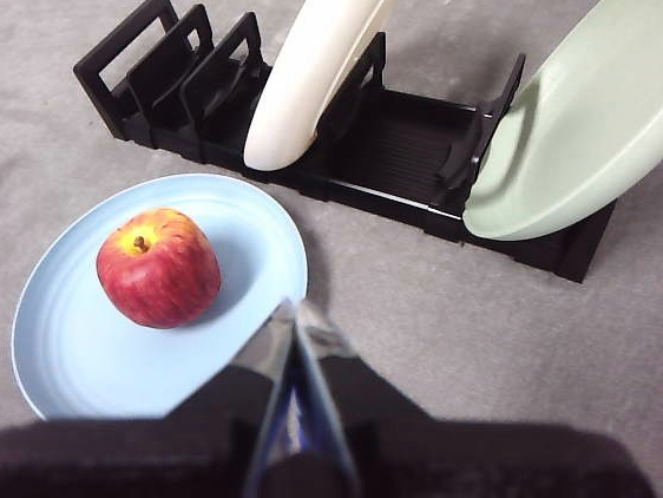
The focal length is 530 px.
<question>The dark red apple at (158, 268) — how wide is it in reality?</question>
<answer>6.7 cm or so.</answer>
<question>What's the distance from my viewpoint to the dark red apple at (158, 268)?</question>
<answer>Approximately 30.8 cm.</answer>
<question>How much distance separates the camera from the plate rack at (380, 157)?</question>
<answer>It's 41.1 cm away.</answer>
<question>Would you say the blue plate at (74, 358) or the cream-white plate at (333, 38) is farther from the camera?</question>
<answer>I'd go with the blue plate.</answer>
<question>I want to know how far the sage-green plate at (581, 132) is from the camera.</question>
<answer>It's roughly 32.1 cm from the lens.</answer>
